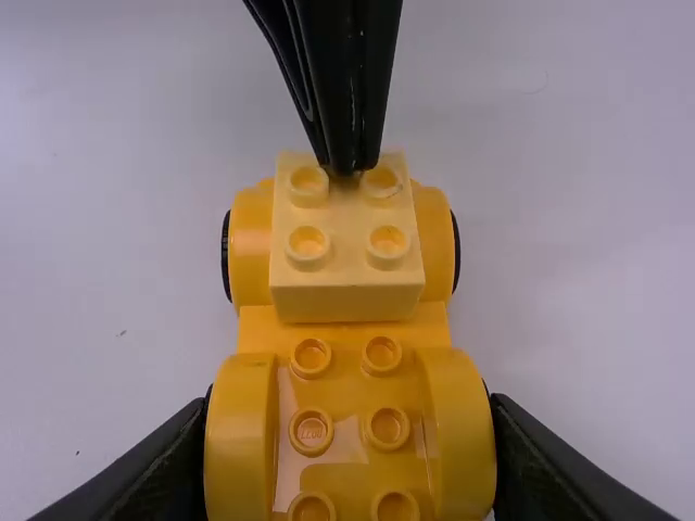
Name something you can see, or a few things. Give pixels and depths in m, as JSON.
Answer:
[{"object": "pale yellow block", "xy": [348, 244], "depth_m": 0.090}]

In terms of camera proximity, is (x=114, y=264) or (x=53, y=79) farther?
(x=53, y=79)

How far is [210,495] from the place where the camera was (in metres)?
0.08

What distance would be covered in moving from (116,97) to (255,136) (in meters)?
0.06

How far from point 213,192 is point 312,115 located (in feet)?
0.24

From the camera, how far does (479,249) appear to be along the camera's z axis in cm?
13.9

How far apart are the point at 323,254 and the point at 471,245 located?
0.07 metres

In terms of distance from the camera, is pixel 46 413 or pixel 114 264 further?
pixel 114 264

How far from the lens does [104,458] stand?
104 mm

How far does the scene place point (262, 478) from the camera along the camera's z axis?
7.7 centimetres

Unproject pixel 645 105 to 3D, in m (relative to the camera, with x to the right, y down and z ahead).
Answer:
(0.126, -0.068, 0.179)

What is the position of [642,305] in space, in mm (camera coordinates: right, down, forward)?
(90, 12, 130)

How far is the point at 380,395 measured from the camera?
0.09 metres

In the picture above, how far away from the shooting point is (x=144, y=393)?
0.11m

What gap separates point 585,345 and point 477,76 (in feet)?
0.41

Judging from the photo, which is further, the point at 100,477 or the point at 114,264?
the point at 114,264

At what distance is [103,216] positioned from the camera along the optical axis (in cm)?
14.1

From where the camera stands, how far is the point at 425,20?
0.676ft
